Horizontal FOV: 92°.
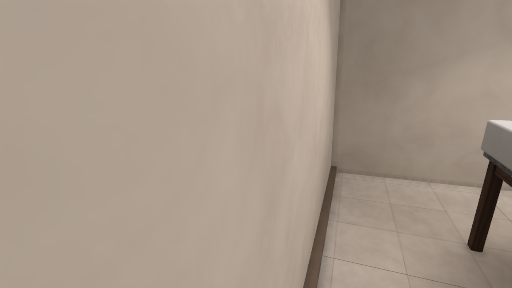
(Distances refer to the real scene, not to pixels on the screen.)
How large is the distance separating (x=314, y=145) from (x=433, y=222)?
57.77 inches

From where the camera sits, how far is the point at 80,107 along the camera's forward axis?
182mm

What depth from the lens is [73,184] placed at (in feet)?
0.596

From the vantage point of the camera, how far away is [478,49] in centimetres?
227.1

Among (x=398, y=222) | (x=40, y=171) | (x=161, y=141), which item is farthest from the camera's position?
(x=398, y=222)

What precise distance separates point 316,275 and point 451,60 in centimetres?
236.2

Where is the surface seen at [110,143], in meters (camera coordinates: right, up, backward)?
(-0.123, 0.000, -0.208)

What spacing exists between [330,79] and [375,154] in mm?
1252

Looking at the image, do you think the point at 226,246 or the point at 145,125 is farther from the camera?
the point at 226,246

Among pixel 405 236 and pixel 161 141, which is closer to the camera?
pixel 161 141

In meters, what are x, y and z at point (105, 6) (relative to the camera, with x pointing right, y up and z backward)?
(-0.119, 0.109, -0.195)

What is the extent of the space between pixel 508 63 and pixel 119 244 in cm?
323.6

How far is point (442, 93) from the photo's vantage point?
2.468 meters

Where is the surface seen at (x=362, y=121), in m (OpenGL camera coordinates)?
(1.216, 0.257, -2.814)

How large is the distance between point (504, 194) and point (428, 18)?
6.208ft

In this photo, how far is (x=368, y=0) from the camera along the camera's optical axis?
2.457 metres

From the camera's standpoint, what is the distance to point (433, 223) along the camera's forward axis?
6.784ft

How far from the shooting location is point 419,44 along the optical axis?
7.926 feet

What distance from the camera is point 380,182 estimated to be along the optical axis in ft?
9.179

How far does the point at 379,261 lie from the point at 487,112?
190.8 cm

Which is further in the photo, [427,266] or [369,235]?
[369,235]

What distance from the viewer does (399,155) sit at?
109.50 inches

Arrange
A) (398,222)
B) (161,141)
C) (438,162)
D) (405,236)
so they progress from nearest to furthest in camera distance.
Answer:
(161,141), (405,236), (398,222), (438,162)
